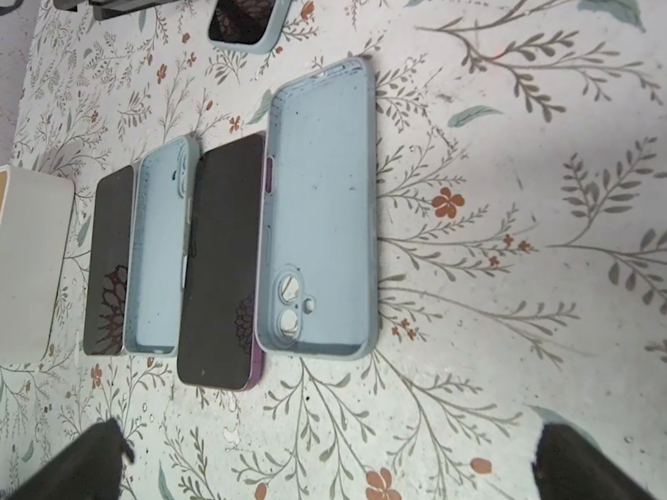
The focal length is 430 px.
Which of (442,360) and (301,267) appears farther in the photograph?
(301,267)

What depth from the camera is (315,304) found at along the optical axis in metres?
0.23

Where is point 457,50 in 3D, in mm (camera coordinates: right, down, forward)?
(61, -91, 202)

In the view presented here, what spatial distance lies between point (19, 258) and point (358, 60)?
38.6 centimetres

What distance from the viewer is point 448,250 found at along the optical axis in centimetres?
19.5

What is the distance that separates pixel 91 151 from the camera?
1.467 feet

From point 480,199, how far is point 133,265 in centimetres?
27.8

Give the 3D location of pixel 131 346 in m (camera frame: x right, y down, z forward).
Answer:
(-0.155, 0.068, 0.339)

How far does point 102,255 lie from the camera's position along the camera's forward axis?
14.96 inches

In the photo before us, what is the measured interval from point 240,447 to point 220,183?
0.15 m

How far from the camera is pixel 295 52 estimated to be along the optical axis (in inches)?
10.77

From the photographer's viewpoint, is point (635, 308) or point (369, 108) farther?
point (369, 108)

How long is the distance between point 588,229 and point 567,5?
0.295 feet

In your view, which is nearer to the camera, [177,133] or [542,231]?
[542,231]

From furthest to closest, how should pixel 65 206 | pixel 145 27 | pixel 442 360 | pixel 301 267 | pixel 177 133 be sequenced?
pixel 65 206 > pixel 145 27 > pixel 177 133 > pixel 301 267 > pixel 442 360

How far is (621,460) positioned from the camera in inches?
5.98

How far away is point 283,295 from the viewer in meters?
0.25

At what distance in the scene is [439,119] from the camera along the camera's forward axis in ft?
0.67

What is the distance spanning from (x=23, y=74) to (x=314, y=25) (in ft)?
2.22

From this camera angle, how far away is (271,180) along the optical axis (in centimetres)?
26.7

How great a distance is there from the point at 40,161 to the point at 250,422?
18.65 inches

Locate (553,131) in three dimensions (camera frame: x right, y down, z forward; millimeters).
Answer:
(90, -46, 173)

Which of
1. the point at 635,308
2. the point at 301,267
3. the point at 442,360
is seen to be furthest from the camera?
the point at 301,267
